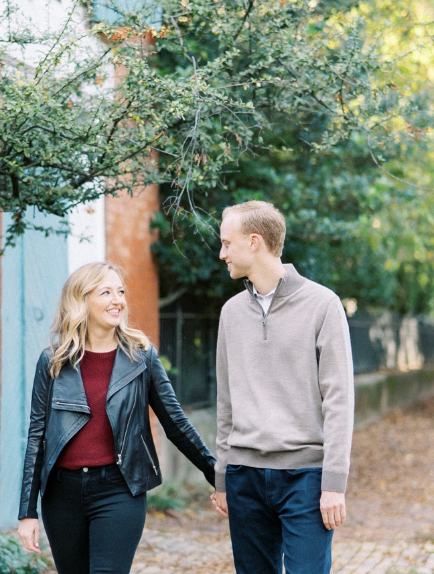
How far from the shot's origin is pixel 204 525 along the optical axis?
10.6 m

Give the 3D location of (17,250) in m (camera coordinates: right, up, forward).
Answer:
(-1.39, 0.25, 8.41)

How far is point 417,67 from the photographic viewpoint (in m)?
15.2

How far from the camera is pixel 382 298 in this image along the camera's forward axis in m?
20.9

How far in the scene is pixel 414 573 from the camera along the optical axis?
823cm

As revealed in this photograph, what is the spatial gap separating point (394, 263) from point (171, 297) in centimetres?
459

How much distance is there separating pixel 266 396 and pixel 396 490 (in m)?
9.42

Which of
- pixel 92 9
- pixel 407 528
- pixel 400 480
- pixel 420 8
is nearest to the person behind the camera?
pixel 92 9

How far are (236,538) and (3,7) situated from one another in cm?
469

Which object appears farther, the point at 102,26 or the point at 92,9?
the point at 92,9

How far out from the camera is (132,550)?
4459 mm

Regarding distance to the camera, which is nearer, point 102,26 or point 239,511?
point 239,511

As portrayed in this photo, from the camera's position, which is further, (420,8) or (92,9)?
(420,8)

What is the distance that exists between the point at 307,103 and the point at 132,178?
1.44 metres

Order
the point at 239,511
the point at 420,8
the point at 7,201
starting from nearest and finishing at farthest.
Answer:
the point at 239,511
the point at 7,201
the point at 420,8

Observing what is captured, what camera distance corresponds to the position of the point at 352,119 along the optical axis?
6762mm

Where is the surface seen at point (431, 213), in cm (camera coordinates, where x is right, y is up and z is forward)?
(268, 92, 1550)

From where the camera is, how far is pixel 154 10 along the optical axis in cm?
693

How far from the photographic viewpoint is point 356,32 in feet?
24.9

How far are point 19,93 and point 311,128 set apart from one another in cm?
536

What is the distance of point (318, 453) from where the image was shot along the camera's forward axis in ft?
13.9

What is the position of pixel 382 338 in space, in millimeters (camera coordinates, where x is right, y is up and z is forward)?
(3069, -960, 23158)

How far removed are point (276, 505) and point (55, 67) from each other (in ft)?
7.91
